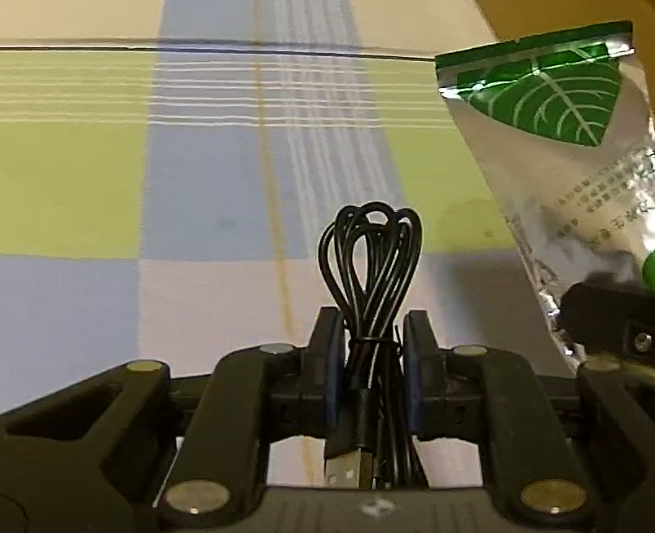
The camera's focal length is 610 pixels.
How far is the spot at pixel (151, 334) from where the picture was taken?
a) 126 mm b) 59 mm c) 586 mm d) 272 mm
d
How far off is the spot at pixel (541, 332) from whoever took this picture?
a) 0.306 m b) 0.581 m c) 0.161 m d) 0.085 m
a
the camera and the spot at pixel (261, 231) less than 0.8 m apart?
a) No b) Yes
b
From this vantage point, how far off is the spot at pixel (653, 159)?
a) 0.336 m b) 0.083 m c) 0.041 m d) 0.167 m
d
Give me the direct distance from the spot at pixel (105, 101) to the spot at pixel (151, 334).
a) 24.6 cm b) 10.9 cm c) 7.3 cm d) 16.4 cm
d
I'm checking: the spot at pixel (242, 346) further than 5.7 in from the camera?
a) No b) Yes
b
